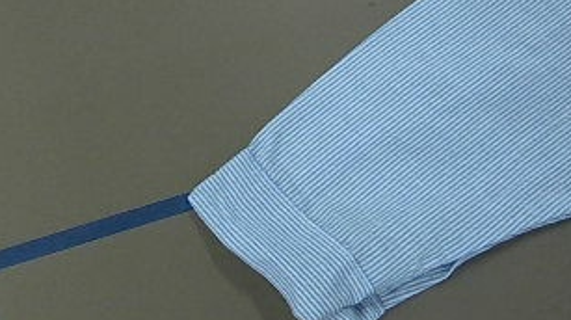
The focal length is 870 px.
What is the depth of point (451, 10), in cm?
50.9
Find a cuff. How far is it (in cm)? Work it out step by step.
Location: (244, 207)
Edge pixels: (264, 276), (316, 225)
Apparent size = √((316 − 264)² + (276 − 225)²) = 73 px
Actual size ≈ 3.9 cm
Depth = focal length × actual size ÷ apparent size = 870 × 3.9 ÷ 73 = 46.5 cm
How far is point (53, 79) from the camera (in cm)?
49.1
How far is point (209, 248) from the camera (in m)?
0.471
